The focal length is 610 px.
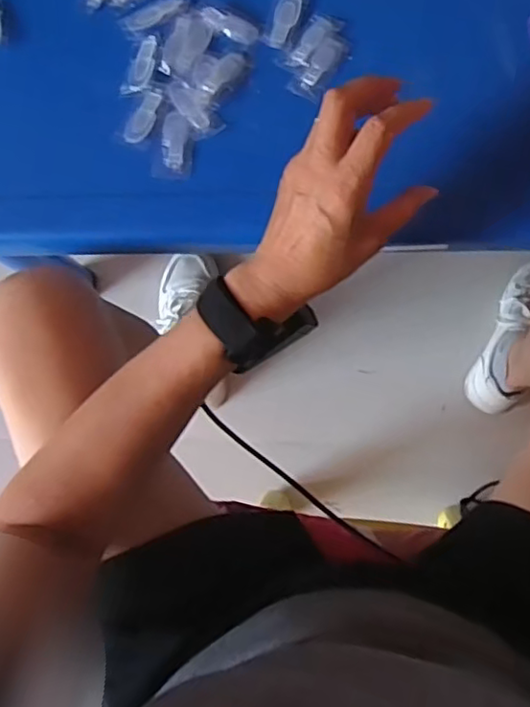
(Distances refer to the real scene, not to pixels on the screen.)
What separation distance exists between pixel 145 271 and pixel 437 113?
0.541 m

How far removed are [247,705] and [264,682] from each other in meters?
0.014

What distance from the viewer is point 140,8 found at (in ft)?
1.707

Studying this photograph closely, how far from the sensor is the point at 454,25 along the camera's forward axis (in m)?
0.583

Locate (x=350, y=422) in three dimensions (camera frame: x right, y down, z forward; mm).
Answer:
(135, 95, 946)

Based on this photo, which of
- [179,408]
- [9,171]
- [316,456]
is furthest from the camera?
[316,456]

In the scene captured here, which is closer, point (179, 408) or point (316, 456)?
point (179, 408)

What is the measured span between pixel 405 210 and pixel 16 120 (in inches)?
16.58

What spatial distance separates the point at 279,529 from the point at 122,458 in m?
0.266

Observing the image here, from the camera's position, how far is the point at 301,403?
95.5 cm

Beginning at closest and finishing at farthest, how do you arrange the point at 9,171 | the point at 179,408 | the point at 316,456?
the point at 179,408 < the point at 9,171 < the point at 316,456

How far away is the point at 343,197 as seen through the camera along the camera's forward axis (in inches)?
13.64

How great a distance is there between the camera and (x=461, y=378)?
35.47 inches

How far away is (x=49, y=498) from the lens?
1.282 feet

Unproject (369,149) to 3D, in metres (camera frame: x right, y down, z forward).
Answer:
(0.062, -0.121, 0.338)

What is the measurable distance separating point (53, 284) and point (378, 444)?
598mm

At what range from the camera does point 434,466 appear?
2.980 feet

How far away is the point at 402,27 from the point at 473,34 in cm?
8.1

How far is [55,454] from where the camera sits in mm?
406

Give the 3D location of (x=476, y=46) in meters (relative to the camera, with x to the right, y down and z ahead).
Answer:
(0.230, -0.333, 0.595)

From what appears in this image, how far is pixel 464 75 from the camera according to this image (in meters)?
0.608
